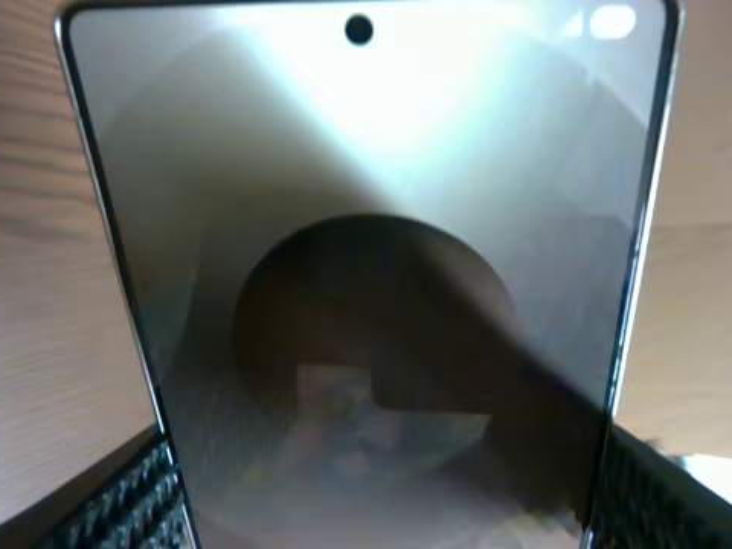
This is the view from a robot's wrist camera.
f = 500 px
[INFO] range to point (80,497): 2.7 in
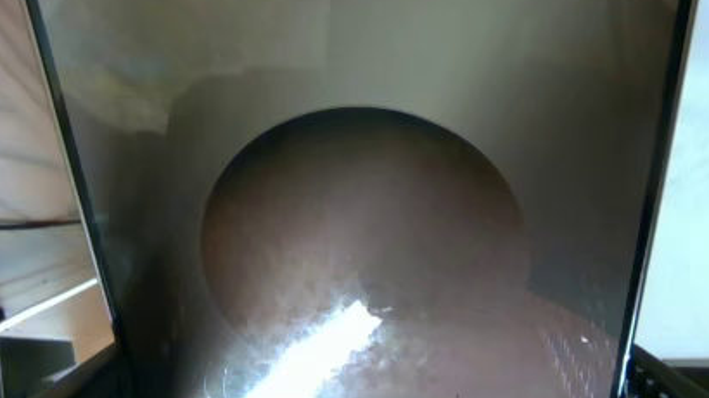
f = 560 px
[INFO] range to point (28,194): 16.0 in
